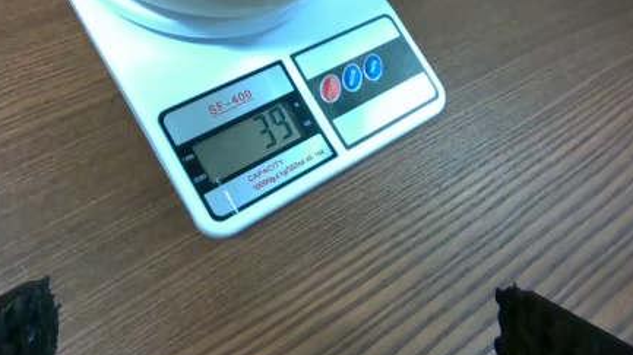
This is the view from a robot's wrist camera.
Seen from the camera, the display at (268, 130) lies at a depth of 22 cm.
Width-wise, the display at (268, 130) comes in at 2 cm.
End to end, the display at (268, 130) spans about 5 cm.
